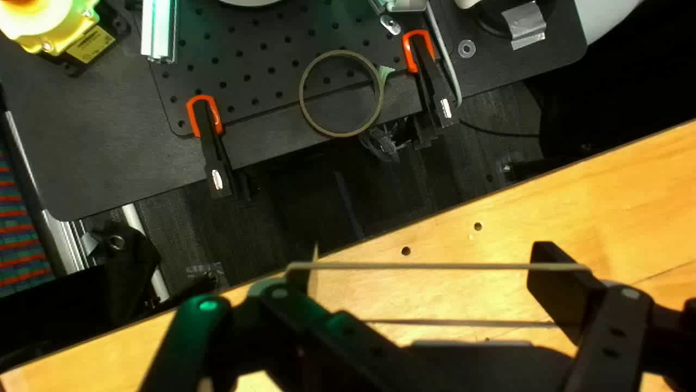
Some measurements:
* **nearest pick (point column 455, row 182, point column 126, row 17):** Point column 126, row 17
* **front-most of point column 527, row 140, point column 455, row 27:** Point column 455, row 27
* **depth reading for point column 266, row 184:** 4.1 ft
